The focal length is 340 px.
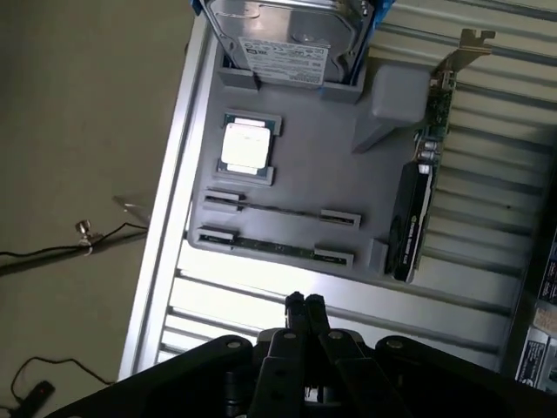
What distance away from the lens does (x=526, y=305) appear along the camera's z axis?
1.006ft

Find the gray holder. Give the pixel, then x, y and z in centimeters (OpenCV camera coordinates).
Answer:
(305,165), at (2.6, -4.5, 32.2)

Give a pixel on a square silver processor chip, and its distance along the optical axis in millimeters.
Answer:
(247, 144), 313 millimeters

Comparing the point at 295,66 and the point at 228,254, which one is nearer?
the point at 295,66

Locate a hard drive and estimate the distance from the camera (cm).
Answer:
(287, 35), 21.5 cm

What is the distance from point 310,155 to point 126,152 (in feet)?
3.543

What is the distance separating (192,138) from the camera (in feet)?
1.116

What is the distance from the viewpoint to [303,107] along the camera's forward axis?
0.321 m

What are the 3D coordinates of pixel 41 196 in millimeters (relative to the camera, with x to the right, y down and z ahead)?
(-876, -61, 1256)

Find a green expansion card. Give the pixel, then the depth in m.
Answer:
(417, 192), 0.247 m

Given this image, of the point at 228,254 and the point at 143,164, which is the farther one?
the point at 143,164

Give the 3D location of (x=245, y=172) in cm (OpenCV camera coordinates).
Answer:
(-3.0, -3.7, 31.8)

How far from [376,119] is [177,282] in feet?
0.828

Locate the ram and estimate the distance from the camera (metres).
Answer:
[274,247], 0.324 metres

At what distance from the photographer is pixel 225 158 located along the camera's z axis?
31.5 cm

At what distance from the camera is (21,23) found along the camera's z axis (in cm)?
125.4

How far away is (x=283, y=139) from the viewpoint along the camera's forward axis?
323 millimetres

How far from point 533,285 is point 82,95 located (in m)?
1.413

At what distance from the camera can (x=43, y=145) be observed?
125.1 cm

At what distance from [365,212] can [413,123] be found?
140 millimetres

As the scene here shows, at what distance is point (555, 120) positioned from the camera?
313mm
